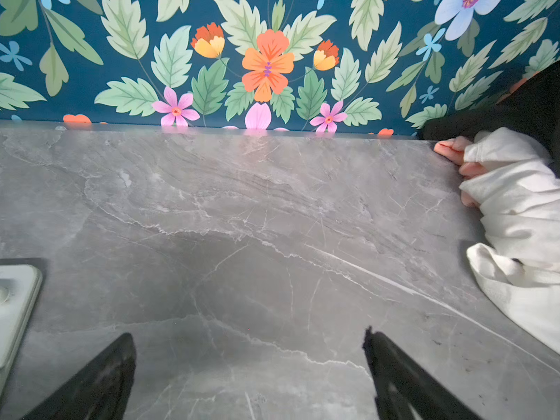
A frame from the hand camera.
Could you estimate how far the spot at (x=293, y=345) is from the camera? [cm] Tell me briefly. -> The estimated depth of the spot at (x=293, y=345) from the camera is 20.1 centimetres.
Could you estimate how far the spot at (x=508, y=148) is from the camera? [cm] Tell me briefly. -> The estimated depth of the spot at (x=508, y=148) from the camera is 34.6 centimetres.
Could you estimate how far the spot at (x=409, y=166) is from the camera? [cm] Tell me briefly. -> The estimated depth of the spot at (x=409, y=166) from the camera is 39.9 centimetres.
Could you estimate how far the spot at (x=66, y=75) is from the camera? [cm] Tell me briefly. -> The estimated depth of the spot at (x=66, y=75) from the camera is 25.5 centimetres.
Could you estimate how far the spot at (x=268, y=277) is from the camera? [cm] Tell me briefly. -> The estimated depth of the spot at (x=268, y=277) from the camera is 22.9 centimetres.
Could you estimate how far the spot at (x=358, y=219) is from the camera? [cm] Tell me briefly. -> The estimated depth of the spot at (x=358, y=219) from the camera is 30.4 centimetres.
